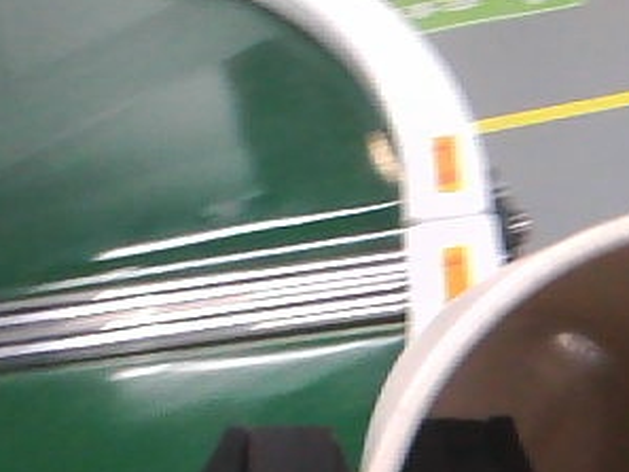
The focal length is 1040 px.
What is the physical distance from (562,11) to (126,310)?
2.17 metres

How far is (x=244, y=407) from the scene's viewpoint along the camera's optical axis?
2.271 feet

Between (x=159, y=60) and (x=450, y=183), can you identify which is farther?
(x=159, y=60)

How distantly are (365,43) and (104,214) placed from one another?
0.30 meters

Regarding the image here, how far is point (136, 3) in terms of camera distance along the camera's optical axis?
1.25m

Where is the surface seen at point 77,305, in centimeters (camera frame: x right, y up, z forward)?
(-18.1, -5.4, 81.2)

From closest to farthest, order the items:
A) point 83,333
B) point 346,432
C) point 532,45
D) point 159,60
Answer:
point 346,432, point 83,333, point 159,60, point 532,45

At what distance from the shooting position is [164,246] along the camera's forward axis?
85.6cm

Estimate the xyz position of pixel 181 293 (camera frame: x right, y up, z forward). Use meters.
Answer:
(-0.101, -0.044, 0.805)

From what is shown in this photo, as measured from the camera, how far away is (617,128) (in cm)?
224.4

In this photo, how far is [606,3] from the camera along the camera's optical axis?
8.854 ft

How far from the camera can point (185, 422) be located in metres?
0.69

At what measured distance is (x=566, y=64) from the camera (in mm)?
2501

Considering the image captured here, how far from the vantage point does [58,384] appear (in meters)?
0.74

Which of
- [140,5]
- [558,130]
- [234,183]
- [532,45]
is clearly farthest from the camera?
[532,45]

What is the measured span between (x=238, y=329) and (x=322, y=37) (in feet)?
1.42

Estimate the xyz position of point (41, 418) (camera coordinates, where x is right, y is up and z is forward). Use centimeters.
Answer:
(-18.3, -12.3, 71.7)

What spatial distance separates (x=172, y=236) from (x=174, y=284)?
2.59 inches

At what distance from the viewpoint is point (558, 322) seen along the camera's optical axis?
0.18m

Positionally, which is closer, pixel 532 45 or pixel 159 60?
pixel 159 60

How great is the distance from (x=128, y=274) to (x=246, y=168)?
6.18 inches

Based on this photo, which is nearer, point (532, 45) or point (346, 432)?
point (346, 432)

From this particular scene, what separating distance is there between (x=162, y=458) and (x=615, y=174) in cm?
163.3
